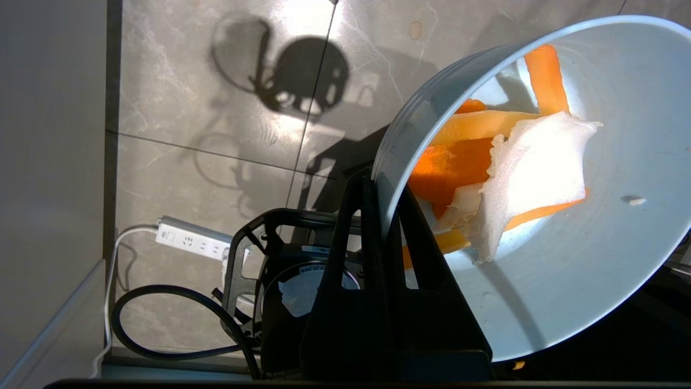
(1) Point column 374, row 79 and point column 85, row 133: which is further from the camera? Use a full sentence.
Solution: Of the pair point column 374, row 79 and point column 85, row 133, the one farther out is point column 374, row 79.
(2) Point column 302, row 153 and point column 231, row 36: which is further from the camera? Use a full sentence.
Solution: Of the pair point column 302, row 153 and point column 231, row 36, the one farther out is point column 302, row 153.
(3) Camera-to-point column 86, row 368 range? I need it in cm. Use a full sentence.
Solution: The photo places point column 86, row 368 at a depth of 73.8 centimetres.
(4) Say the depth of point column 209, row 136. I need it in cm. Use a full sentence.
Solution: Looking through the camera, point column 209, row 136 is about 75.3 centimetres away.
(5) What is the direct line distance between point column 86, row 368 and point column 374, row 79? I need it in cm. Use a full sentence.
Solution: Taking depth into account, point column 86, row 368 and point column 374, row 79 are 86.9 centimetres apart.
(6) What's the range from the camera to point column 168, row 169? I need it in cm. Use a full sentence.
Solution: From where the picture was taken, point column 168, row 169 is about 77.1 centimetres away.
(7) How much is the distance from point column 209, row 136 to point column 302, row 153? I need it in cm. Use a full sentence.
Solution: The distance of point column 209, row 136 from point column 302, row 153 is about 20.3 centimetres.
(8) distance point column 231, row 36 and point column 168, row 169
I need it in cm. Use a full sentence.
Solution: The distance from point column 231, row 36 to point column 168, row 169 is 31.7 centimetres.
